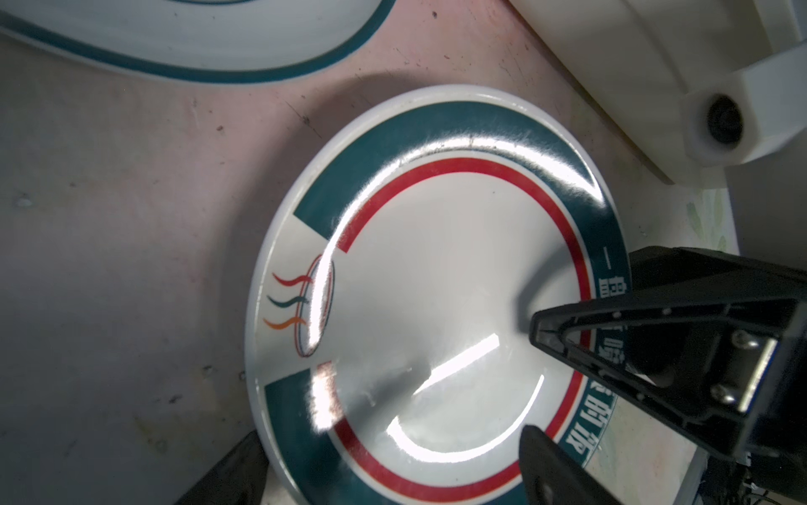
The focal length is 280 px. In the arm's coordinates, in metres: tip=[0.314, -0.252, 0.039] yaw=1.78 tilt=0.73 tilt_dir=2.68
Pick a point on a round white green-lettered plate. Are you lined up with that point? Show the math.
Round white green-lettered plate: pixel (444, 227)
Going straight down, the gripper lands at: (368, 407)
Gap right in the image ≈ 0.032 m
Gap up in the image ≈ 0.071 m
Image right, in the arm's axes = (cos(yaw), sin(yaw)) = (cos(1.78), sin(1.78)) = (-0.208, 0.978)
Image up, in the arm's axes = (-sin(yaw), cos(yaw)) = (-0.978, -0.208)
Move = gap right × image right + gap up × image up = 0.032 × (-0.208, 0.978) + 0.071 × (-0.978, -0.208) = (-0.076, 0.017) m
Target = tip + move = (0.314, -0.252) + (-0.076, 0.017) = (0.238, -0.235) m
Distance to move = √((-0.076)² + 0.017²) = 0.078 m
Lined up (within 0.02 m)? 0.078 ≥ 0.02, so no
